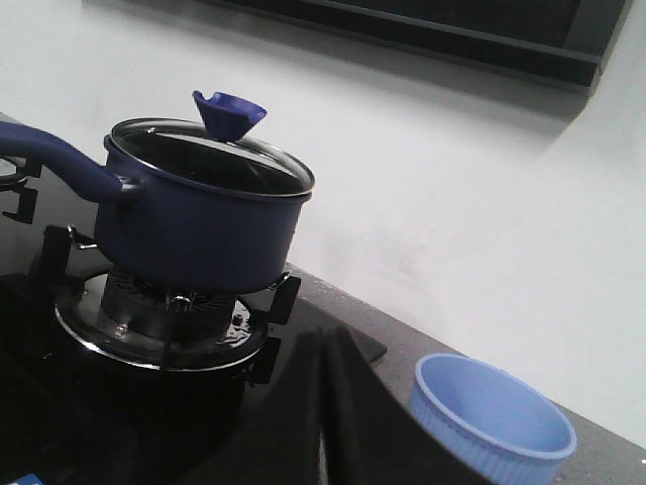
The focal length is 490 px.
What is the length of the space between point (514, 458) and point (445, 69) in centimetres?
44.2

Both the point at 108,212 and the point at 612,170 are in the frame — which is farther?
the point at 612,170

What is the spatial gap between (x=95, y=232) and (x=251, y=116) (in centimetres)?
14.7

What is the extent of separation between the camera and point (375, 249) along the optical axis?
0.626 metres

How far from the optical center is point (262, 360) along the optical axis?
0.422m

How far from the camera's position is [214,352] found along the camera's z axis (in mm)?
396

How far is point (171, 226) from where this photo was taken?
34.0 centimetres

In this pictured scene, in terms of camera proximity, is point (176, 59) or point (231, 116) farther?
point (176, 59)

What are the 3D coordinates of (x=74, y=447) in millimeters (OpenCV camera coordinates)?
(-143, 122, 282)

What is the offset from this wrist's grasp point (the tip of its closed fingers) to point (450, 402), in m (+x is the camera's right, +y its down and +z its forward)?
(0.070, 0.066, 0.168)

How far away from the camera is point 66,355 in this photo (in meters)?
0.355

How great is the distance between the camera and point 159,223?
1.114 feet

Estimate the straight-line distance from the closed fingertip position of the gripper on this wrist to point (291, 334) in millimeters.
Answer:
372

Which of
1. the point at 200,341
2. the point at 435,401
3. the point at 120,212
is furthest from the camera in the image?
the point at 200,341

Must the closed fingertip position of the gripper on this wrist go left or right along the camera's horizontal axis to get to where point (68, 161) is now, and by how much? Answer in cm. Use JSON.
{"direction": "left", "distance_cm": 15.1}

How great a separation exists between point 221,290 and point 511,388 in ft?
0.686

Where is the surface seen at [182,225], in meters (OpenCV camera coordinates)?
(-0.099, -0.004, 0.340)

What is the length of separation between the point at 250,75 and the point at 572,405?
577 mm

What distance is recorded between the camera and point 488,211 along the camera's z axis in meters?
0.550

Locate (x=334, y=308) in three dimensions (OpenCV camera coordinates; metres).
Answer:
(0.009, 0.091, 0.585)

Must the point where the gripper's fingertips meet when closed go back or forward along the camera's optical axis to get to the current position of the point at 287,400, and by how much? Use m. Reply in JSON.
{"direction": "back", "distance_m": 0.036}

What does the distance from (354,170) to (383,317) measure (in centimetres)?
18.9

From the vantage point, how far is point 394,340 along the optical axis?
0.549 meters

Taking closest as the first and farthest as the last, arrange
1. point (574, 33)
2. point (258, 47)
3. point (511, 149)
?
point (574, 33) → point (511, 149) → point (258, 47)

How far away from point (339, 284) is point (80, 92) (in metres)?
0.615

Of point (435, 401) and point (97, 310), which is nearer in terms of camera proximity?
point (435, 401)

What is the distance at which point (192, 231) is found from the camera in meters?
0.343
